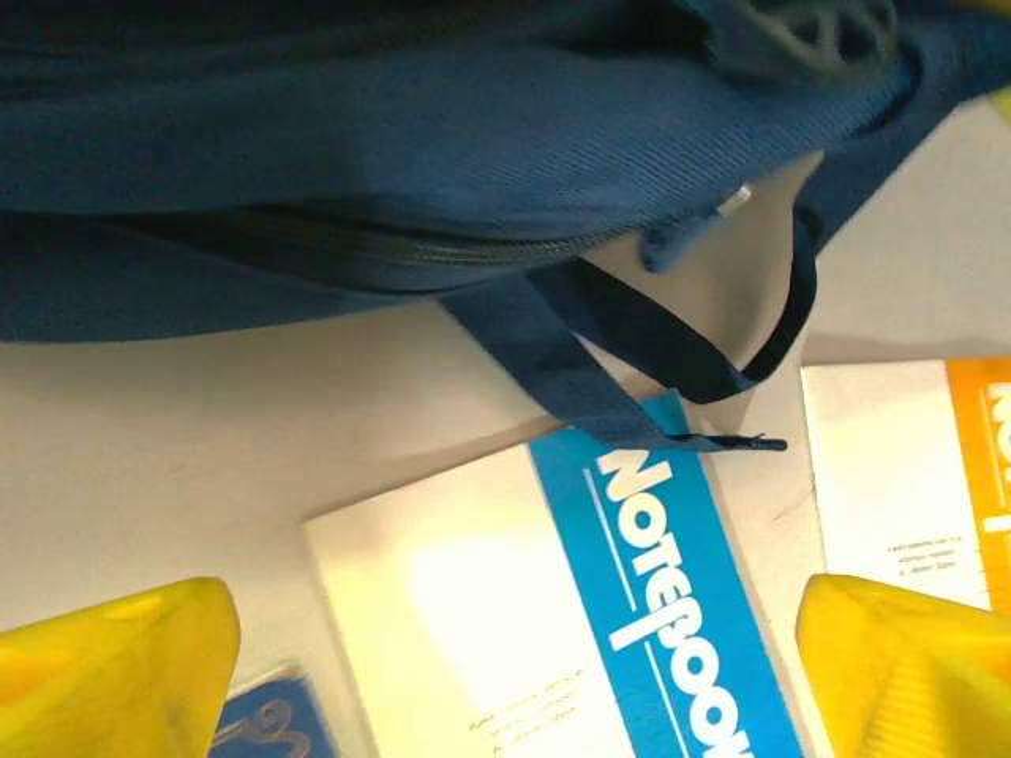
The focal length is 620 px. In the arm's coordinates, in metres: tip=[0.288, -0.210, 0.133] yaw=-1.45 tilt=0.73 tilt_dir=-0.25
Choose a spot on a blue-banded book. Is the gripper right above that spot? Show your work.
Blue-banded book: at (632, 586)
Going straight down, the gripper lands at: (412, 553)
Gap right in the image ≈ 0.077 m
Gap up in the image ≈ -0.013 m
Image right, in the arm's axes = (cos(yaw), sin(yaw)) = (cos(-1.45), sin(-1.45)) = (0.121, -0.993)
Image up, in the arm's axes = (-sin(yaw), cos(yaw)) = (0.993, 0.121)
Move = gap right × image right + gap up × image up = 0.077 × (0.121, -0.993) + (-0.013) × (0.993, 0.121) = (-0.004, -0.078) m
Target = tip + move = (0.288, -0.210) + (-0.004, -0.078) = (0.284, -0.288) m
Length of the move = √((-0.004)² + (-0.078)²) = 0.078 m
Lined up (within 0.02 m)? 0.078 ≥ 0.02, so no
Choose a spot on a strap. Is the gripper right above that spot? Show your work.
Strap: at (585, 356)
Going straight down, the gripper lands at: (412, 553)
Gap right in the image ≈ 0.046 m
Gap up in the image ≈ 0.059 m
Image right, in the arm's axes = (cos(yaw), sin(yaw)) = (cos(-1.45), sin(-1.45)) = (0.121, -0.993)
Image up, in the arm's axes = (-sin(yaw), cos(yaw)) = (0.993, 0.121)
Move = gap right × image right + gap up × image up = 0.046 × (0.121, -0.993) + 0.059 × (0.993, 0.121) = (0.064, -0.039) m
Target = tip + move = (0.288, -0.210) + (0.064, -0.039) = (0.352, -0.249) m
Length of the move = √(0.064² + (-0.039)²) = 0.075 m
Lined up (within 0.02 m)? 0.075 ≥ 0.02, so no
